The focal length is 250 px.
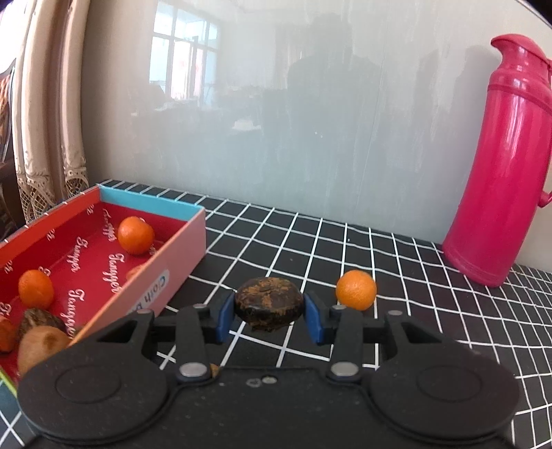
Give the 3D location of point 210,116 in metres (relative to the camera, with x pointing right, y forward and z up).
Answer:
(-0.106, 0.412, 0.210)

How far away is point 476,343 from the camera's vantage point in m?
0.190

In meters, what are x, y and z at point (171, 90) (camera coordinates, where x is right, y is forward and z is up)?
(-0.187, 0.403, 0.273)

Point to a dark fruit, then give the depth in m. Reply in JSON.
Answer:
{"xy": [268, 304], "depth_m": 0.121}

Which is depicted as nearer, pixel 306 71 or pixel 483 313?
pixel 483 313

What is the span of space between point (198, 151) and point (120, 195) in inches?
8.09

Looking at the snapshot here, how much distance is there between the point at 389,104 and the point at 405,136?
5.7cm

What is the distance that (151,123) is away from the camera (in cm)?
44.4

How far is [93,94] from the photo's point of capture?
43.6 centimetres

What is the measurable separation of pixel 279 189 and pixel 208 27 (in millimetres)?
330

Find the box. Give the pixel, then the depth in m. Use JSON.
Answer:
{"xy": [179, 266], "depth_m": 0.226}

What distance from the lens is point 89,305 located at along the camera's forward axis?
0.622ft

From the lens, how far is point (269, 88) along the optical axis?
0.366 m

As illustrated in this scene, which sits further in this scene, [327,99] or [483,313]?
[327,99]

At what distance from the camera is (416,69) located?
0.286 meters

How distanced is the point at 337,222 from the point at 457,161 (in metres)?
0.238

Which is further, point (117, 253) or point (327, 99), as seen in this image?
point (327, 99)

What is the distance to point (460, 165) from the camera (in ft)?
1.081

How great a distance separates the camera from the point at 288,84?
35.6 cm
